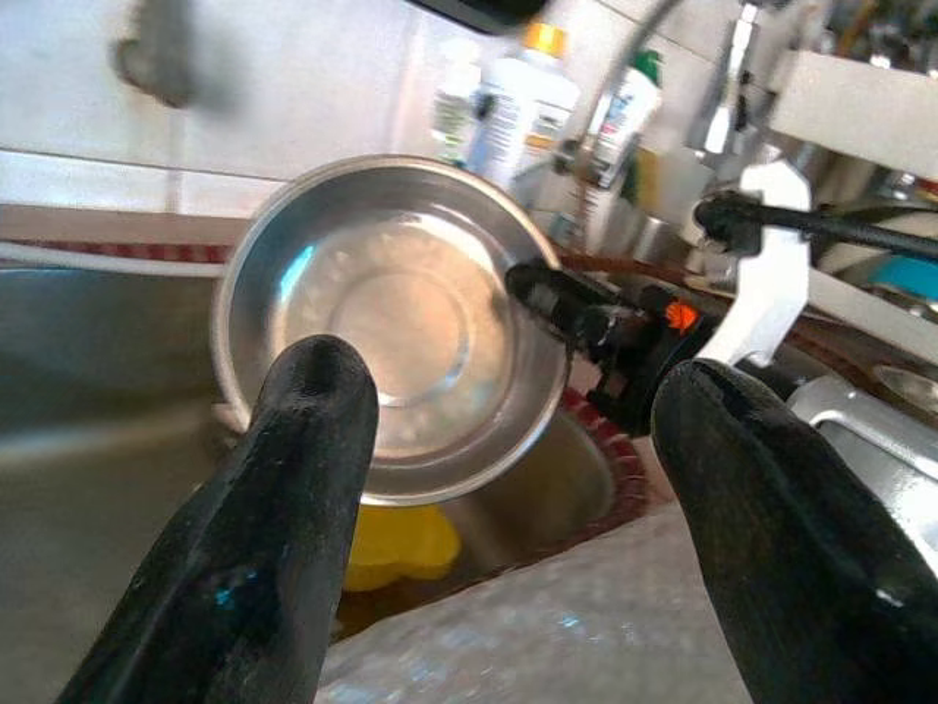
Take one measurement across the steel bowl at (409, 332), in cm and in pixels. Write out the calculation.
Physical span ≈ 15.7 cm
Edges: (250, 232), (549, 420)
Span in pixels = sqrt((549 - 250)^2 + (420 - 232)^2) = 353 px
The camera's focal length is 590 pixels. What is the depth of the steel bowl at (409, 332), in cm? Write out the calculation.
Depth = focal length * physical span / span in pixels = 590 * 15.7 / 353 = 26.2 cm
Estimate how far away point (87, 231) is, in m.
0.41
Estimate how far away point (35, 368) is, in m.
0.39
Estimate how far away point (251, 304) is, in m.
0.26
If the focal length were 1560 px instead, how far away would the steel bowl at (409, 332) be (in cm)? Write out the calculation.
Depth = focal length * physical span / span in pixels = 1560 * 15.7 / 353 = 69.4 cm
